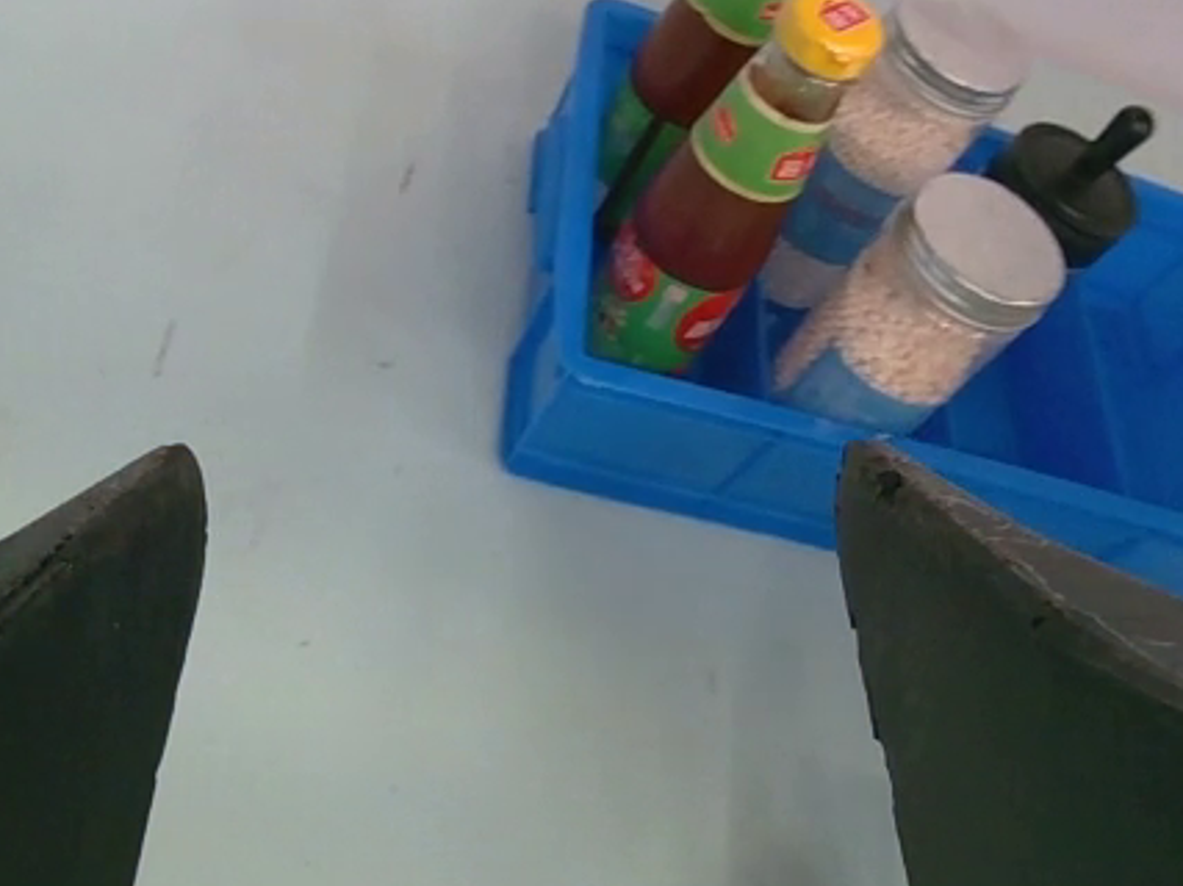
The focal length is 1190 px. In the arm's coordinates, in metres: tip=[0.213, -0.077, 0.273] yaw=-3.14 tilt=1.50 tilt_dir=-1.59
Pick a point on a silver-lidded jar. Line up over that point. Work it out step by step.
Silver-lidded jar: pixel (954, 281)
Going straight down, the gripper lands at: (233, 882)
Gap right in the image ~ 0.183 m
Gap up in the image ~ 0.162 m
Image right, in the arm's axes = (cos(yaw), sin(yaw)) = (cos(-3.14), sin(-3.14)) = (-1.000, -0.002)
Image up, in the arm's axes = (-sin(yaw), cos(yaw)) = (0.002, -1.000)
Move = gap right * image right + gap up * image up = 0.183 * (-1.000, -0.002) + 0.162 * (0.002, -1.000) = (-0.183, -0.162) m
New position = tip + move = (0.213, -0.077) + (-0.183, -0.162) = (0.030, -0.239) m
Length of the move = sqrt((-0.183)**2 + (-0.162)**2) = 0.244 m
Lined up already (within 0.02 m)? 0.244 >= 0.02, so no
